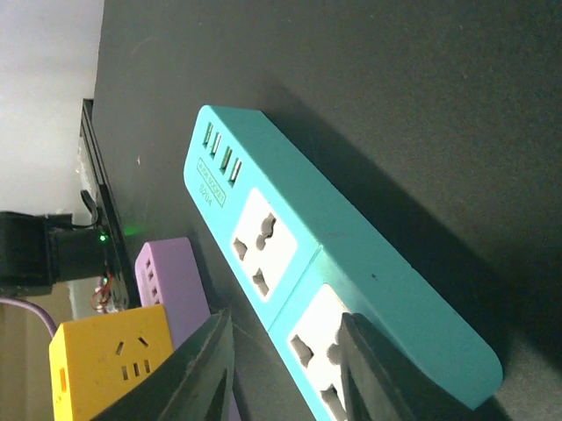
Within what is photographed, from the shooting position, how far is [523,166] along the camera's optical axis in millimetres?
88

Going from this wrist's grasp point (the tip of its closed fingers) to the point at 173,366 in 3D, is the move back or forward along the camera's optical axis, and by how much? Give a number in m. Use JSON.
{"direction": "back", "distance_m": 0.029}

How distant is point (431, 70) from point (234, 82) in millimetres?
123

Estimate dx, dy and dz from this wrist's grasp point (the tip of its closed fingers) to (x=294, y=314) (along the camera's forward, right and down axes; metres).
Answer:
(0.023, 0.003, 0.002)

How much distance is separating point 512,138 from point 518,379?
0.213 feet

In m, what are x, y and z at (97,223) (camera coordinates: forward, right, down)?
(0.464, -0.245, 0.016)

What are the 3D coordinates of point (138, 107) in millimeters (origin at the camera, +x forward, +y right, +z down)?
(351, -143, -107)

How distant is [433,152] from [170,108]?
230mm

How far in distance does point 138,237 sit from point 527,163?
14.04 inches

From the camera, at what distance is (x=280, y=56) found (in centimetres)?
16.5

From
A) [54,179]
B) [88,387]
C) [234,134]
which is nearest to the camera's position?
[234,134]

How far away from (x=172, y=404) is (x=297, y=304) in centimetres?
6.1

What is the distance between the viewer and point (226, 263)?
0.218 metres

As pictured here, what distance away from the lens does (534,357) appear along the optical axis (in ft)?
0.291

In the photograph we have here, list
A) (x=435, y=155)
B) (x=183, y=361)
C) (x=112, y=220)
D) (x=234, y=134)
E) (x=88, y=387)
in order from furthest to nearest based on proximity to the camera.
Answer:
1. (x=112, y=220)
2. (x=88, y=387)
3. (x=234, y=134)
4. (x=435, y=155)
5. (x=183, y=361)

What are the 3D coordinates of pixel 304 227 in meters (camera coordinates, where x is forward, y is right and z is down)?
(0.112, 0.009, 0.005)

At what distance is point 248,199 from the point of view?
5.43 inches

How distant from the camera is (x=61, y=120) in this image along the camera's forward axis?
0.616m

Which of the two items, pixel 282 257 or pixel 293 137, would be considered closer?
pixel 282 257

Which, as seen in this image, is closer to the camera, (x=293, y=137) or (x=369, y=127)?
(x=369, y=127)

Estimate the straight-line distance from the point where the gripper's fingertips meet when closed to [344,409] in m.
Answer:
0.033

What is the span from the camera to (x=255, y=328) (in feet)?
0.639

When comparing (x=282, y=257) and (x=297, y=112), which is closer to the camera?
(x=282, y=257)

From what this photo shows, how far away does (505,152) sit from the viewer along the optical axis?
3.60 inches

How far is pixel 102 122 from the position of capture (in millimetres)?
491

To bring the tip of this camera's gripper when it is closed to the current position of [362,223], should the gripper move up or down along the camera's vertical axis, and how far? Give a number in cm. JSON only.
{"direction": "up", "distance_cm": 2.9}

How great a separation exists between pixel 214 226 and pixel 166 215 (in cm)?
15.3
